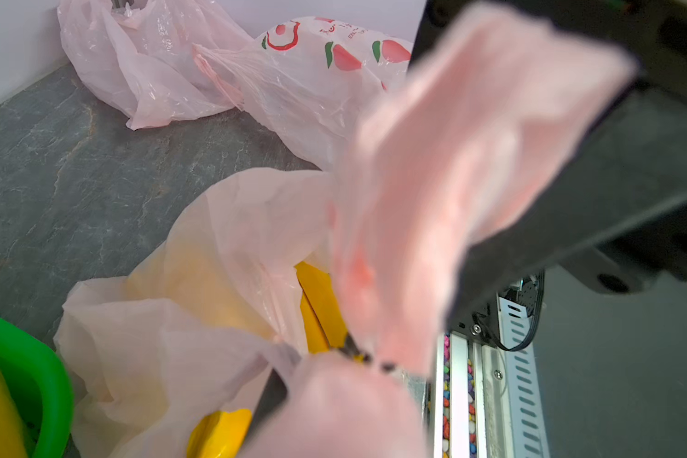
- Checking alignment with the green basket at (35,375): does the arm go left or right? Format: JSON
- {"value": "left"}
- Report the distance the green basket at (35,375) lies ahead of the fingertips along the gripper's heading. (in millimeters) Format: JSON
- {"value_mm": 83}
